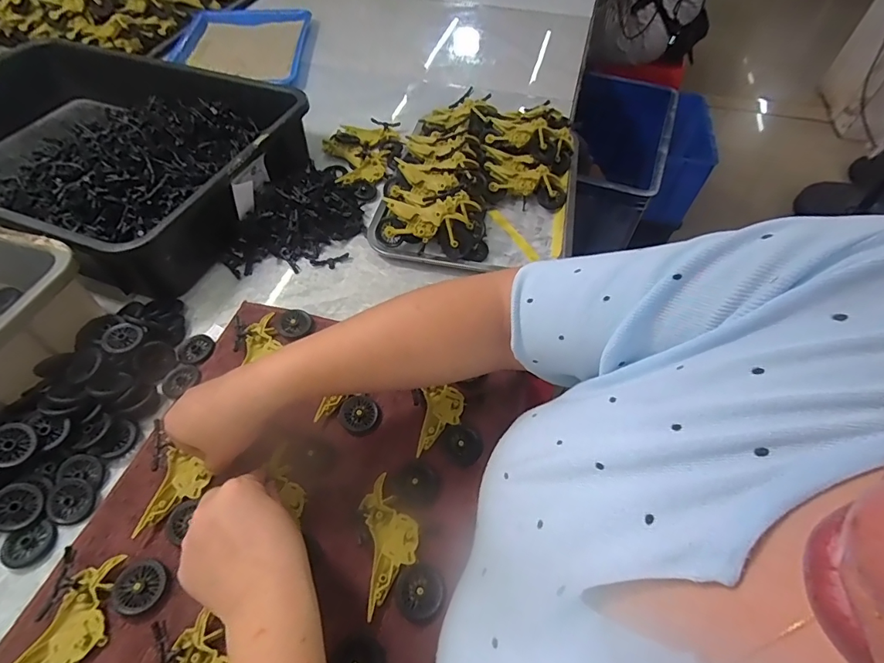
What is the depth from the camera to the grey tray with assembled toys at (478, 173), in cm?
63.7
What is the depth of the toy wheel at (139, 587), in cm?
34.7
